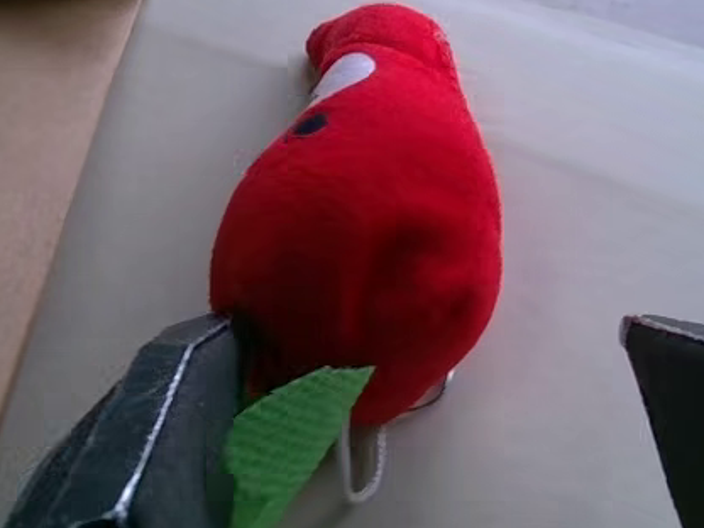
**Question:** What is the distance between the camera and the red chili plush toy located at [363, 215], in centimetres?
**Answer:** about 9.4 cm

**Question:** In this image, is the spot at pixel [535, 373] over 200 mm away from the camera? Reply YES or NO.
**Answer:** NO

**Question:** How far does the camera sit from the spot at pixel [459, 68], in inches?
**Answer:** about 6.7 in

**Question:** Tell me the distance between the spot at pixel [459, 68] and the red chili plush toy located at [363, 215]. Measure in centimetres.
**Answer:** about 9.1 cm

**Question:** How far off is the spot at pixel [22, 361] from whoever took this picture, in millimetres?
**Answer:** about 111 mm

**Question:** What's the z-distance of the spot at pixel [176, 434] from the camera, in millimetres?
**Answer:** about 70 mm

